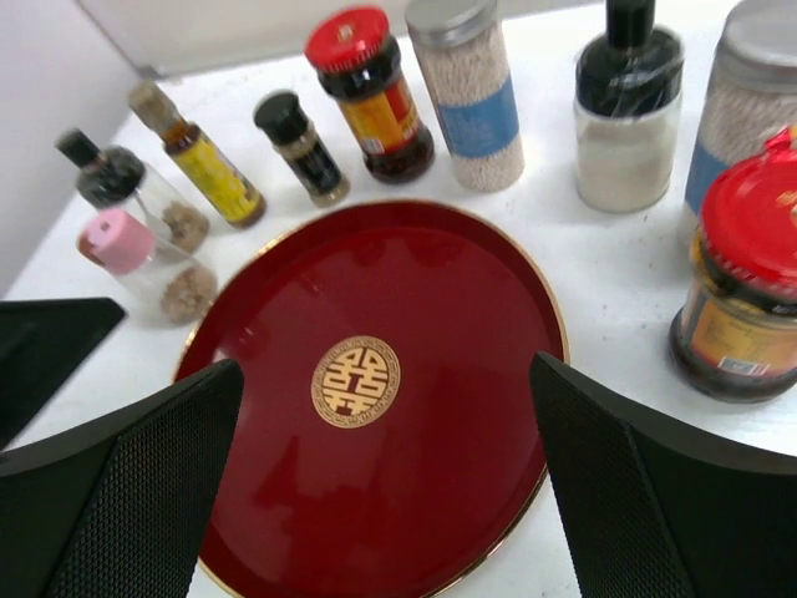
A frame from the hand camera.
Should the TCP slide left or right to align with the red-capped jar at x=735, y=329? right
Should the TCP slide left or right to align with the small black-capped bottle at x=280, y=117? left
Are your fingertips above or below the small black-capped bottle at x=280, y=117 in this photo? below
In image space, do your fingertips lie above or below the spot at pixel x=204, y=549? above
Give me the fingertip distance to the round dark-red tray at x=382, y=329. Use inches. about 9 in
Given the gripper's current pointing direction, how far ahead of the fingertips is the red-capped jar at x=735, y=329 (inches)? about 2 in
